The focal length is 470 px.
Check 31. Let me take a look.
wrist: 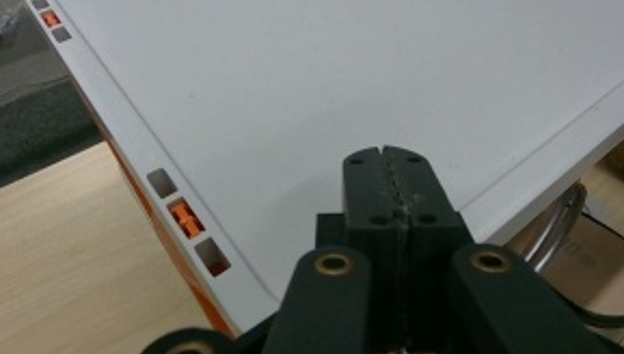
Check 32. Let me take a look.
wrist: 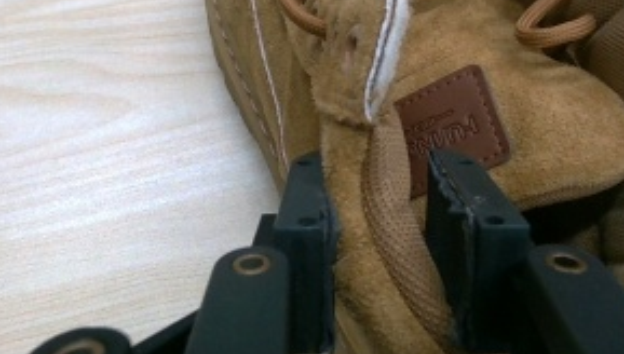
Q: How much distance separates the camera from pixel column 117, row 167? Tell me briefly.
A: Maybe 214mm.
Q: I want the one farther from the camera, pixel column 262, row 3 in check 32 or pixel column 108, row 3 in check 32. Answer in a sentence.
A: My answer is pixel column 108, row 3 in check 32.
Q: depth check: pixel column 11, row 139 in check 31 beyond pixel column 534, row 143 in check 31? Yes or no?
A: Yes.
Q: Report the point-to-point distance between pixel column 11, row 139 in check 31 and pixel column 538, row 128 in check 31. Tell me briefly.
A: ~1458mm
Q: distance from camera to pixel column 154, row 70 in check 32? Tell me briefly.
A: Roughly 227mm.
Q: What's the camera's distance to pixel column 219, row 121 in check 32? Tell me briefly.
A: 224mm.
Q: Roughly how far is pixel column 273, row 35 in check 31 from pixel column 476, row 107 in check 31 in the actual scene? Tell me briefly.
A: About 75mm, straight-line.
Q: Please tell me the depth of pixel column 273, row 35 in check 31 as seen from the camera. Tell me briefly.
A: 160mm.
